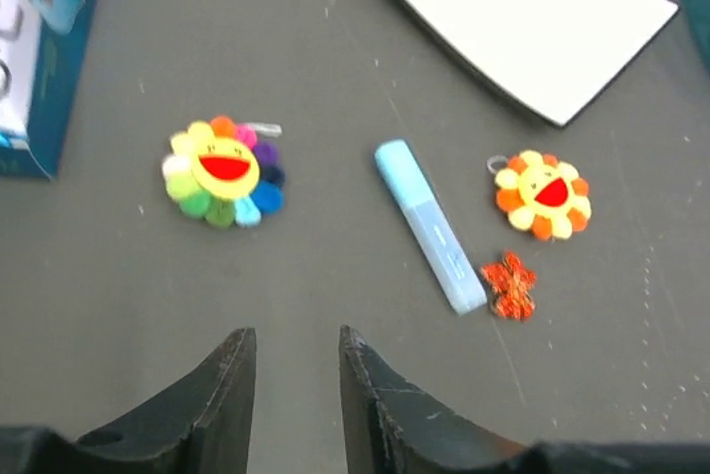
Suppose a camera move to centre the rainbow flower at x=222, y=171 is too large. Which side of centre will the rainbow flower at x=222, y=171 end up on, left or right?
right
Suppose the camera faces due south. Is the light blue marker at x=429, y=225 on the west or east side of the rainbow flower at x=222, y=171?
west
Dragging the blue carton at x=13, y=61 to the left in the image: away from the centre or toward the centre?
away from the centre
Would a gripper entering from the right border of the photo reach the blue carton at x=13, y=61 sooner than one entering from the left border?
no
